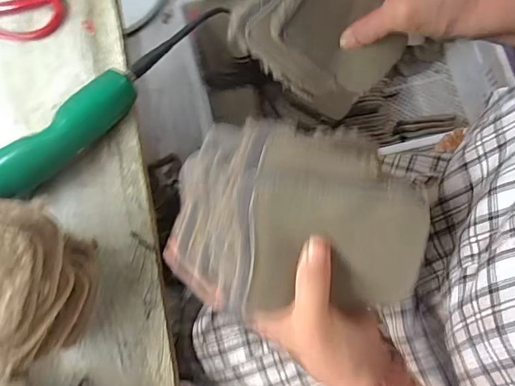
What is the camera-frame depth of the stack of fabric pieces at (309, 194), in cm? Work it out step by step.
Edges: (174, 221), (430, 219)
True size across the view ≈ 16.6 cm
Apparent size = sqrt((430 - 174)^2 + (221 - 219)^2) = 256 px
Focal length ≈ 420 px
Depth = focal length * true size / apparent size = 420 * 16.6 / 256 = 27.2 cm
